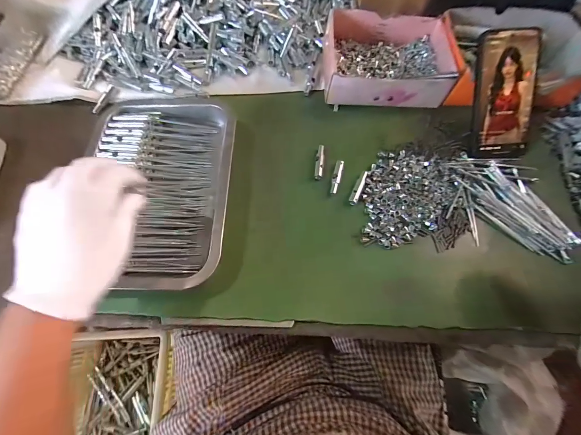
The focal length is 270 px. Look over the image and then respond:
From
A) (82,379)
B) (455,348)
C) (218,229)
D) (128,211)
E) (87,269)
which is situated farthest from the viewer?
(82,379)

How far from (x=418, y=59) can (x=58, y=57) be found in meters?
0.58

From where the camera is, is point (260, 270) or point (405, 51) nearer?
point (260, 270)

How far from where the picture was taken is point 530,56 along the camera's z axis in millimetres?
343

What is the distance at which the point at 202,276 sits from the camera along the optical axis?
291 mm

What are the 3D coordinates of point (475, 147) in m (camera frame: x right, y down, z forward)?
(0.253, -0.097, 0.371)

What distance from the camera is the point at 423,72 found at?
1.342 feet

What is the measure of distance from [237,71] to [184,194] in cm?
22.5

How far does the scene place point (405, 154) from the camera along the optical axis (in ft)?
1.24

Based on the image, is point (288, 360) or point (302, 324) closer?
point (302, 324)

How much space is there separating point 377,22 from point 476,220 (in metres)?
0.32

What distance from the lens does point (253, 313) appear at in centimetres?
31.3

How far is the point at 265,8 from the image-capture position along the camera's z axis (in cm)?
44.7

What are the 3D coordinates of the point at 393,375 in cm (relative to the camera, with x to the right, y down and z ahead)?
(14.4, 22.2, 37.8)

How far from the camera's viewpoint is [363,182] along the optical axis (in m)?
0.36

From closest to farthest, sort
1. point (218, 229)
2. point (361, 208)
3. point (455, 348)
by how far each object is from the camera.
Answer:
point (218, 229)
point (361, 208)
point (455, 348)

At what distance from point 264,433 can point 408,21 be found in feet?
1.99

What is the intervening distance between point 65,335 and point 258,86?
15.47 inches

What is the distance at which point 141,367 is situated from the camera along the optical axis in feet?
2.51

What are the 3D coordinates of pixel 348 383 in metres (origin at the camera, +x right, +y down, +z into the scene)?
(0.090, 0.259, 0.423)

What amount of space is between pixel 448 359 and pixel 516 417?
143 mm

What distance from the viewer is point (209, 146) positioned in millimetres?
388
